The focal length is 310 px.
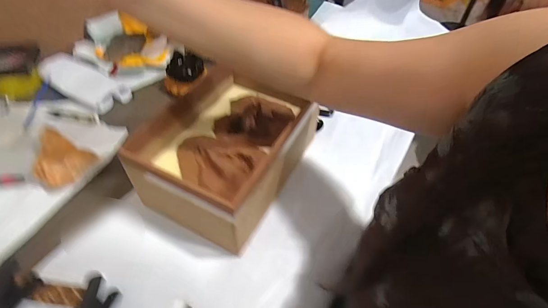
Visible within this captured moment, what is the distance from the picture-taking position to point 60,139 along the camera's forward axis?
0.488 m

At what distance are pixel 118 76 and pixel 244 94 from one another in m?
0.318

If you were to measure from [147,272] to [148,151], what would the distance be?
0.511 ft

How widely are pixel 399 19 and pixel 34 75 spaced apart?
88.4cm

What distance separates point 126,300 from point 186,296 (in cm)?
7.2

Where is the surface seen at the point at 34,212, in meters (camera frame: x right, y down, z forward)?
(-0.357, 0.088, 0.470)

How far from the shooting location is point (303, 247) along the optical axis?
0.439 m

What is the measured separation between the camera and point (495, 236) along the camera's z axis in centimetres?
17.2

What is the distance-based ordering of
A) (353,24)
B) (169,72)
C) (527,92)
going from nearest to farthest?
(527,92) < (169,72) < (353,24)

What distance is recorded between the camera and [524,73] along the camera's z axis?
7.92 inches

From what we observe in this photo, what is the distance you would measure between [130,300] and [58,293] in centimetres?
8.9

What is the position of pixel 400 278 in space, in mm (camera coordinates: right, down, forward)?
(95, 93, 236)

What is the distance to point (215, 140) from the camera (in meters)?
0.485

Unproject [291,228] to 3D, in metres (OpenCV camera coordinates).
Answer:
(0.026, 0.107, 0.452)

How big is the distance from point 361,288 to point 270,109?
34.0 cm

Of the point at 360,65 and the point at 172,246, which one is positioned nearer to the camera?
the point at 360,65

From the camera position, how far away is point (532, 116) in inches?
7.67

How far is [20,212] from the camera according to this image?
46.8 cm

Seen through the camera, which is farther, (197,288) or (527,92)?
(197,288)

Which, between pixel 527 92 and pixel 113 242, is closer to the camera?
pixel 527 92

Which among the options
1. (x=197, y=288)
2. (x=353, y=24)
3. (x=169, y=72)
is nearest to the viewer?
(x=197, y=288)

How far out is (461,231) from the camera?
0.202 meters

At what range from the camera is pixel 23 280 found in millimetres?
391
